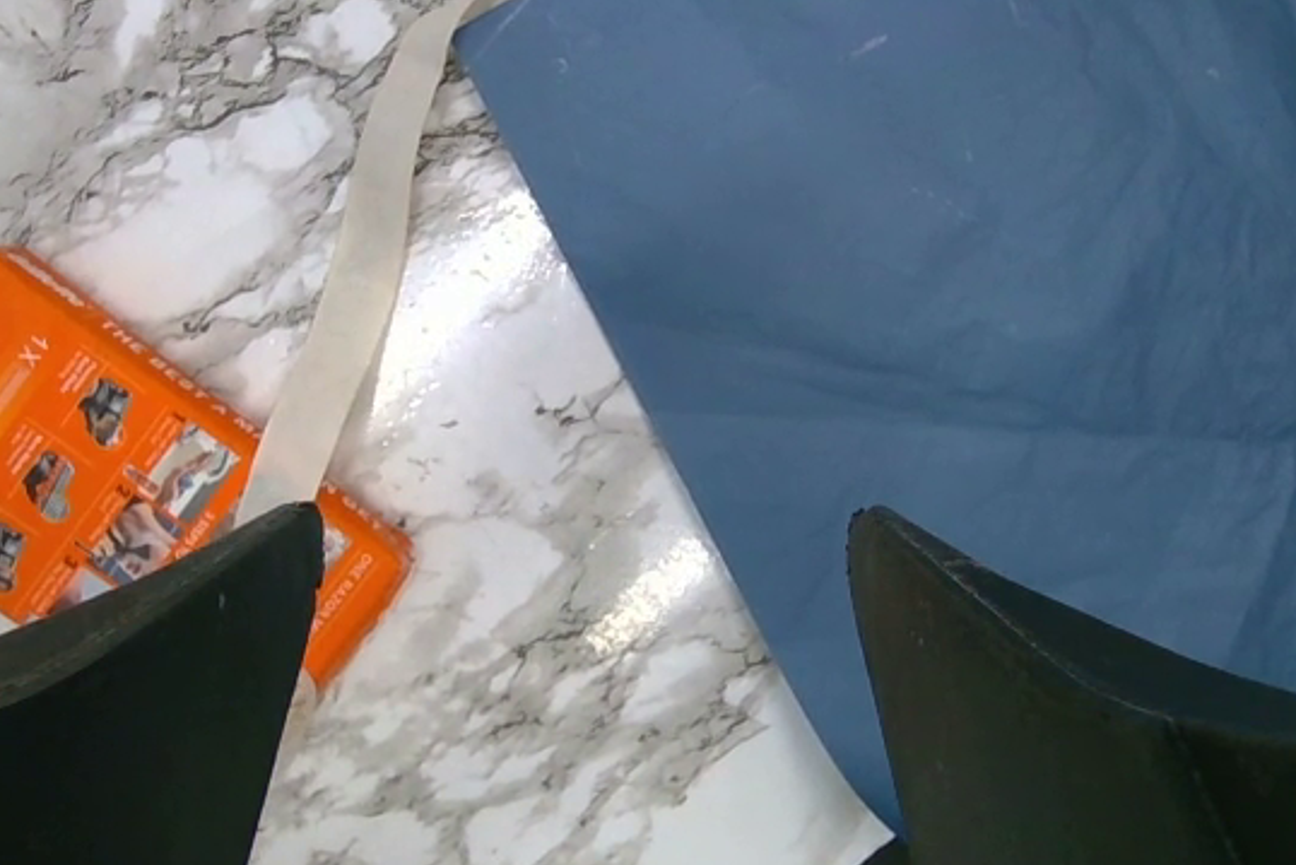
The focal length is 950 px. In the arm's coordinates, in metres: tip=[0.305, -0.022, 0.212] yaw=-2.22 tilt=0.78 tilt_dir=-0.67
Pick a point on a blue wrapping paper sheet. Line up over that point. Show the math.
Blue wrapping paper sheet: at (955, 157)
Spot straight below the gripper: (593, 411)
Gap right in the image ≈ 0.130 m
Gap up in the image ≈ 0.090 m
Image right, in the arm's axes = (cos(yaw), sin(yaw)) = (cos(-2.22), sin(-2.22)) = (-0.605, -0.797)
Image up, in the arm's axes = (-sin(yaw), cos(yaw)) = (0.797, -0.605)
Move = gap right × image right + gap up × image up = 0.130 × (-0.605, -0.797) + 0.090 × (0.797, -0.605) = (-0.007, -0.158) m
New position = tip + move = (0.305, -0.022) + (-0.007, -0.158) = (0.298, -0.180) m
Length of the move = √((-0.007)² + (-0.158)²) = 0.158 m
Lined up before moving (within 0.02 m)? 0.158 ≥ 0.02, so no
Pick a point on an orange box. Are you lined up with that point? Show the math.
Orange box: at (32, 451)
Spot straight below the gripper: (593, 411)
Gap right in the image ≈ -0.188 m
Gap up in the image ≈ -0.011 m
Image right, in the arm's axes = (cos(yaw), sin(yaw)) = (cos(-2.22), sin(-2.22)) = (-0.605, -0.797)
Image up, in the arm's axes = (-sin(yaw), cos(yaw)) = (0.797, -0.605)
Move = gap right × image right + gap up × image up = -0.188 × (-0.605, -0.797) + (-0.011) × (0.797, -0.605) = (0.105, 0.156) m
New position = tip + move = (0.305, -0.022) + (0.105, 0.156) = (0.410, 0.134) m
Length of the move = √(0.105² + 0.156²) = 0.188 m
Lined up (within 0.02 m)? 0.188 ≥ 0.02, so no
